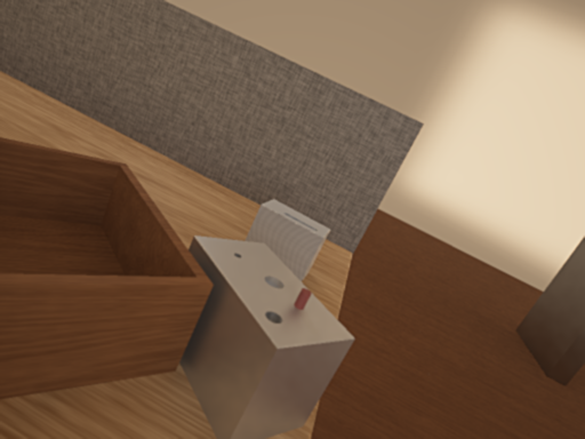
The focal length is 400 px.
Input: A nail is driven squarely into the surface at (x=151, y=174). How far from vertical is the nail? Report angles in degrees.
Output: 0 deg
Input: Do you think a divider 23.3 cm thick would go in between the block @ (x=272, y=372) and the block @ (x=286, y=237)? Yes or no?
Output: no
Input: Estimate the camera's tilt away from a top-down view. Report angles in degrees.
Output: 73 deg
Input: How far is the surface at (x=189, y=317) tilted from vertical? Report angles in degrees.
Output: 0 deg
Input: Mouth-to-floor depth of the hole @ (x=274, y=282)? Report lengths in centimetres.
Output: 0.3 cm
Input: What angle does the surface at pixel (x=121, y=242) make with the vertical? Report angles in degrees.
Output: 0 deg
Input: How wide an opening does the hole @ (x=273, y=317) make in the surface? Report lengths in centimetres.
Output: 0.9 cm
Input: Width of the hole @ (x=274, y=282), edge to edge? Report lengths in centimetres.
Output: 1.2 cm
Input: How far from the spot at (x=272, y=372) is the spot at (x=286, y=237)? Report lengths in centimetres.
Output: 21.9 cm
